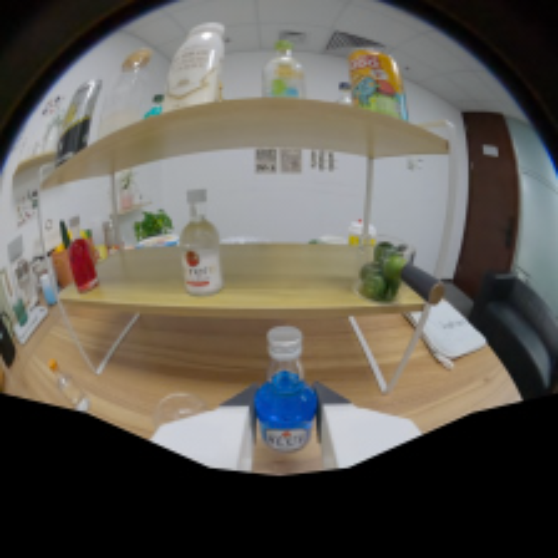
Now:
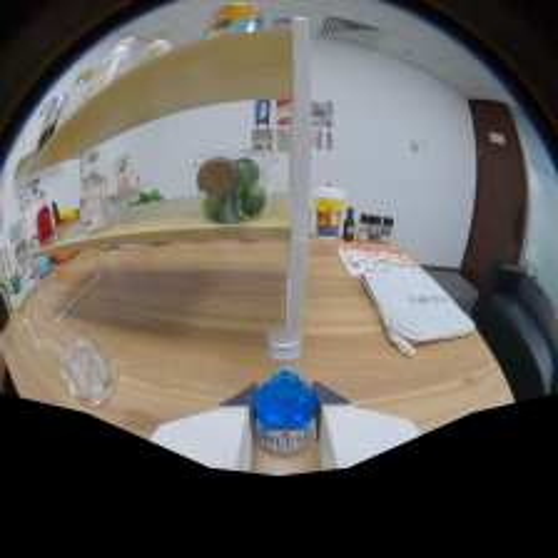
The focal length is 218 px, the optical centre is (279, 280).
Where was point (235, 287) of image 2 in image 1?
[306, 327]
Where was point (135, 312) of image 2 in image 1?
[215, 361]
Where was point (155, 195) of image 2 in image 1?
[162, 217]
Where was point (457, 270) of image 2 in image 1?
[450, 280]
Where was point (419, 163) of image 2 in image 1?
[415, 181]
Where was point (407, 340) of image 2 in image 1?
[447, 357]
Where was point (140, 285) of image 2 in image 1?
[201, 327]
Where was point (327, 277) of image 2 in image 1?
hidden
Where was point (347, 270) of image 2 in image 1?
hidden
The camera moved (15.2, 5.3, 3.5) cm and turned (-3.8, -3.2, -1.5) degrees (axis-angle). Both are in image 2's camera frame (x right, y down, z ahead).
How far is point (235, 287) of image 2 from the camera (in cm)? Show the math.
Match in image 1: (306, 327)
Lens distortion: small
Corrected for the turn = (306, 327) rotated by (3.8, 3.2, 1.5) degrees = (317, 313)
Parallax in x = 317 - 235 = 82 px
Pixels from centre = 317 - 279 = 38 px
Depth = (focal length × move right - pixels from centre × move ahead) / parallax = (218 × 15.2 - 38 × 3.5) / 82 = (3313.6 - 133) / 82 = 3180.6 / 82 = 38.8 cm
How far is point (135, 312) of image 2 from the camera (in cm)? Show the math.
Match in image 1: (215, 361)
Lens distortion: too large to triangulate
Depth by eye ≈ 30.7 cm
